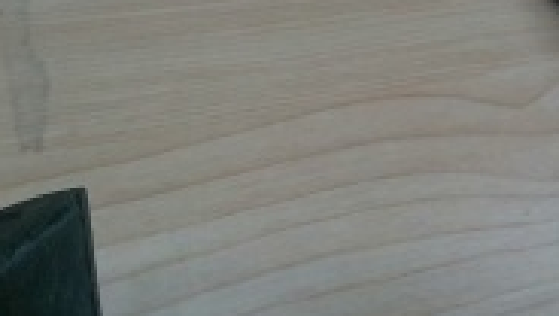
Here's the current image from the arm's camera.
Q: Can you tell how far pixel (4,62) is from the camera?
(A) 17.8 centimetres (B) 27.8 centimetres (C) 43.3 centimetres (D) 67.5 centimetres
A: A
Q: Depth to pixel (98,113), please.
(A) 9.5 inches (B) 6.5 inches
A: B
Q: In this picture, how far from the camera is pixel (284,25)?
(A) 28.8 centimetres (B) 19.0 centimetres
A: B
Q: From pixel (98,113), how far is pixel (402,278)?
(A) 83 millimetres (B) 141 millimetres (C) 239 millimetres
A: A
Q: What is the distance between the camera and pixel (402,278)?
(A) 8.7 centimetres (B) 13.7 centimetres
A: B
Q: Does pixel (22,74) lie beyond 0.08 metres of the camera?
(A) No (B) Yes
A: B
